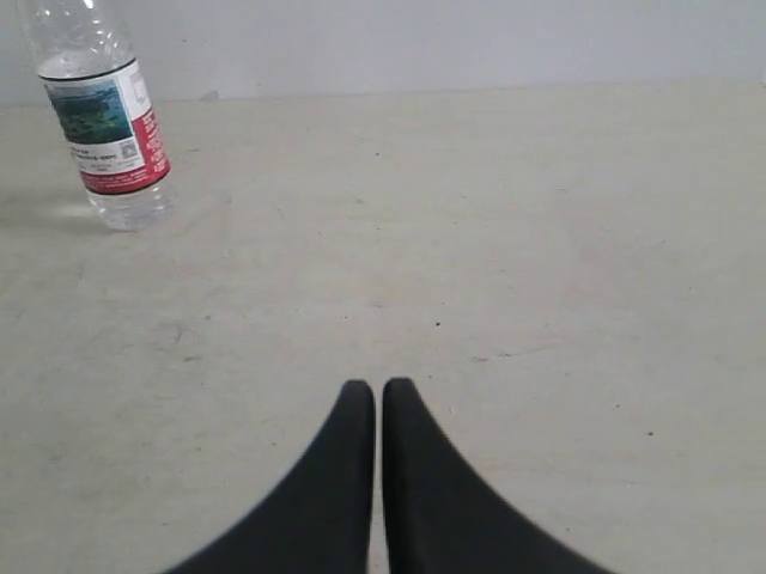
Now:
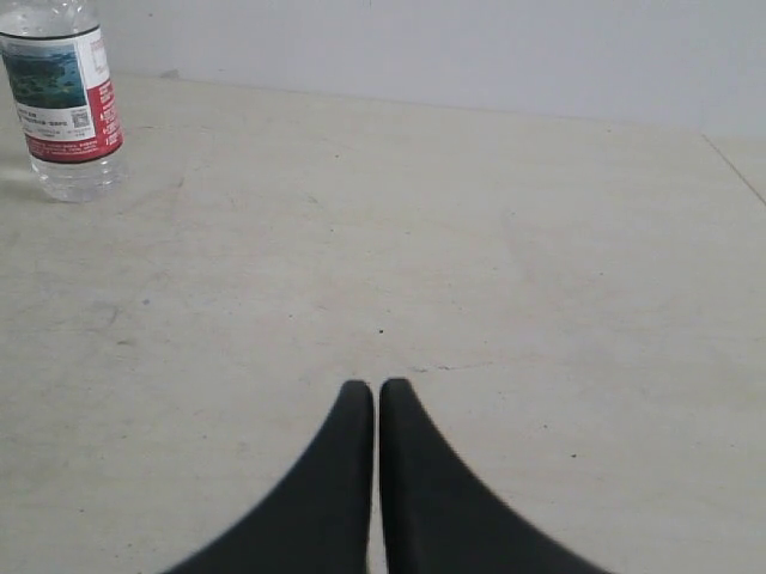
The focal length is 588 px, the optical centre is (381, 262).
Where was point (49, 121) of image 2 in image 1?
[100, 156]
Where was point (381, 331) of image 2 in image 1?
[437, 324]
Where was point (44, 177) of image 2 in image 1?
[102, 210]
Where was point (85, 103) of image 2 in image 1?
[131, 134]
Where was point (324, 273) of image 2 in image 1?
[375, 272]
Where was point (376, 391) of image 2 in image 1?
on the gripper
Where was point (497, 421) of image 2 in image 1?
[566, 404]
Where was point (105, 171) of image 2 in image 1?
[158, 197]
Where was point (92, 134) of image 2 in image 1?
[141, 163]
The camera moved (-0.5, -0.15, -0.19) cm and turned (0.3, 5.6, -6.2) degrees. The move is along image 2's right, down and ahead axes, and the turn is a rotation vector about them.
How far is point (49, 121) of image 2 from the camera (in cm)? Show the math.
Same point in image 1: (100, 156)
Lens distortion: small
Corrected for the turn = (100, 156) rotated by (-0.3, -5.6, 6.2) degrees = (40, 119)
Shift in x = 40 - 49 = -9 px, too small to triangulate
Estimated depth ~ 41.5 cm
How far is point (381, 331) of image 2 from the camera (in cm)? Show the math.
Same point in image 1: (437, 324)
Lens distortion: small
Corrected for the turn = (437, 324) rotated by (-0.3, -5.6, 6.2) degrees = (372, 329)
Shift in x = 372 - 381 = -9 px, too small to triangulate
Estimated depth ~ 37.2 cm
